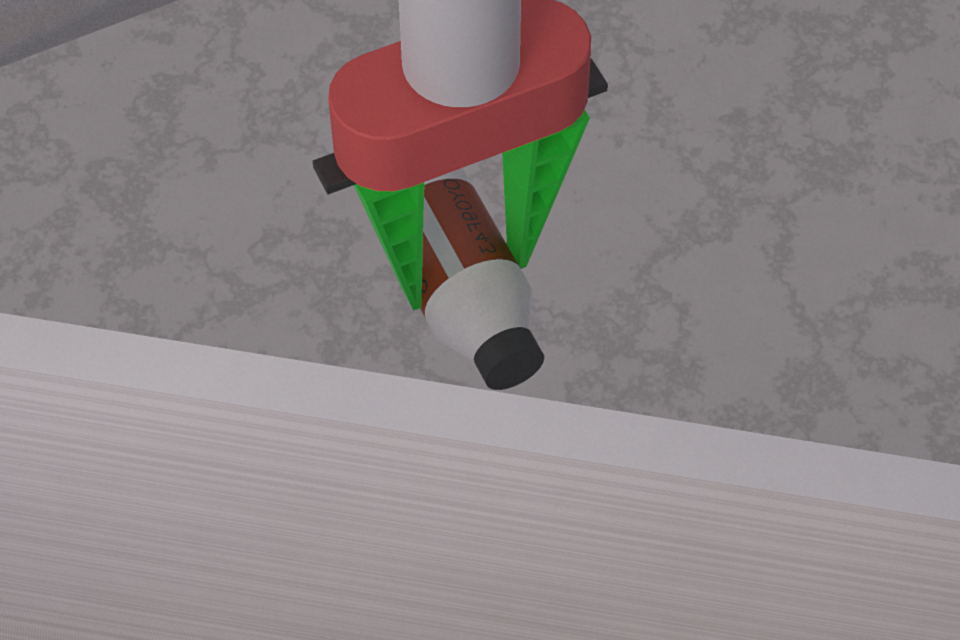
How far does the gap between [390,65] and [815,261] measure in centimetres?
120.7

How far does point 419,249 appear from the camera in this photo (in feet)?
3.056

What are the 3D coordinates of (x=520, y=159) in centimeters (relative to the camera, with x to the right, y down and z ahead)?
(1.8, -7.0, 92.2)

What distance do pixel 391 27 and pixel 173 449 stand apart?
1495 mm

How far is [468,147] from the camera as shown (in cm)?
86.6

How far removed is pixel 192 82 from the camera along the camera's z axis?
83.89 inches

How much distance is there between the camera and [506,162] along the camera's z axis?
3.100 ft

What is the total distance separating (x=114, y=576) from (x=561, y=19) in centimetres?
29.1

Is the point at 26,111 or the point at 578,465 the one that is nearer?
the point at 578,465

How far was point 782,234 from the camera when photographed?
202.8cm

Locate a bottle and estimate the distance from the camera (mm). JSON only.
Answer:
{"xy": [475, 285], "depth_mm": 959}

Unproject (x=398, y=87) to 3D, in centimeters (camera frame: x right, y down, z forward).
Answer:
(-3.3, -9.4, 85.3)

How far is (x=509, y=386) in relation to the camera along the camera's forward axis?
0.974 metres

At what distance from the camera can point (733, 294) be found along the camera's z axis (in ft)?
6.531

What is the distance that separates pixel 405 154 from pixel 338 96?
0.118 feet

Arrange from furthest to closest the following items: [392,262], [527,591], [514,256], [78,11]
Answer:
[514,256] → [392,262] → [527,591] → [78,11]

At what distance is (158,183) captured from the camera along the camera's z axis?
206.2 cm

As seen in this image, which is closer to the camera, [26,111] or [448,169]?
[448,169]
